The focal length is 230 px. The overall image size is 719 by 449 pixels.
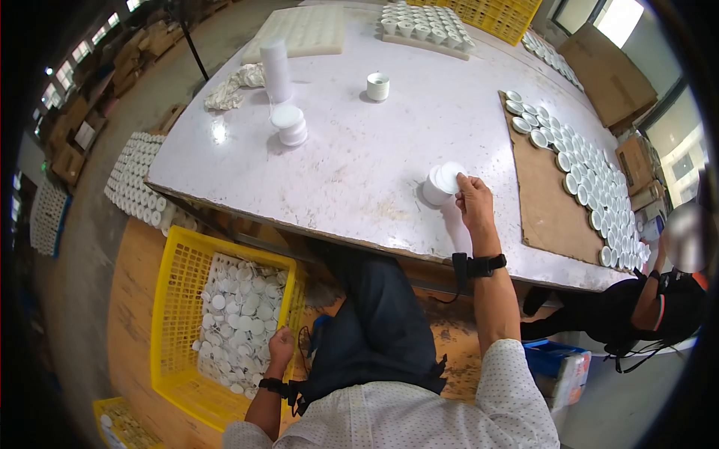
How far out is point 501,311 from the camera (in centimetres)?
31.4

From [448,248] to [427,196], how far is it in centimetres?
12.1

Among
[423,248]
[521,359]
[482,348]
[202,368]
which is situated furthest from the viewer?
[202,368]

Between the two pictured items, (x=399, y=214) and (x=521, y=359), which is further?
(x=399, y=214)

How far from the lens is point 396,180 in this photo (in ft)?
1.621

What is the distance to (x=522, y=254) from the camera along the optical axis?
464mm

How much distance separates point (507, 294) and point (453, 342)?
100.0 cm

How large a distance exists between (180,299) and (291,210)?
844mm

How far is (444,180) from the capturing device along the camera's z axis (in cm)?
42.9

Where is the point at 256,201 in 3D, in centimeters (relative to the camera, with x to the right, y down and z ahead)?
(-22.8, -4.2, 45.0)

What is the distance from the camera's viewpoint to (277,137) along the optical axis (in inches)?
19.61

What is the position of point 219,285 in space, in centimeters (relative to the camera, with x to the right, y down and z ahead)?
(-71.6, 32.1, 94.2)

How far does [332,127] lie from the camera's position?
20.75 inches

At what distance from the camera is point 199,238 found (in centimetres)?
71.4

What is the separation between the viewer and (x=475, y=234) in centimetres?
39.1

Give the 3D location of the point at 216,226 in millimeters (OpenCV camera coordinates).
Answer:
(-759, 30, 1001)

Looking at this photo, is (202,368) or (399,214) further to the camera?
(202,368)

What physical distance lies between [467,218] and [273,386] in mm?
547

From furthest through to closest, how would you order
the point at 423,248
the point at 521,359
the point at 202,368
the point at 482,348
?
the point at 202,368 → the point at 423,248 → the point at 482,348 → the point at 521,359

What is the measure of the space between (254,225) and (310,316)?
0.584 meters

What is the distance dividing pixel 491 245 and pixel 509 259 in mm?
158

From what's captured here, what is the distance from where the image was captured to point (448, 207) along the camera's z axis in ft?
1.580

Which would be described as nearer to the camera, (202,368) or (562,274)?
(562,274)
